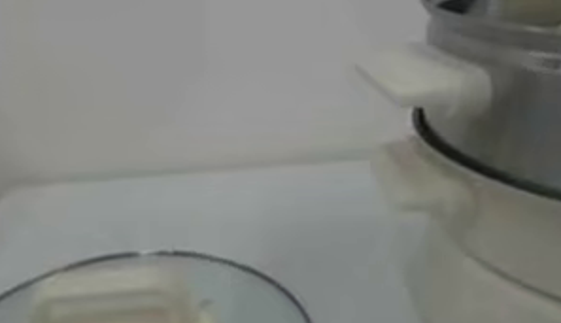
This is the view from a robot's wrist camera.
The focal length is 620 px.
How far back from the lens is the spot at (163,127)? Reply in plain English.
It's 72 cm away.
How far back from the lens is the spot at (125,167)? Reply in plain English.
It's 73 cm away.
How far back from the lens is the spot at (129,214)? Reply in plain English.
It's 63 cm away.
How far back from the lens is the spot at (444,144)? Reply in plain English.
It's 35 cm away.
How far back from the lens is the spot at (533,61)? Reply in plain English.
It's 29 cm away.
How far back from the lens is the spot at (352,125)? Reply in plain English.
It's 72 cm away.
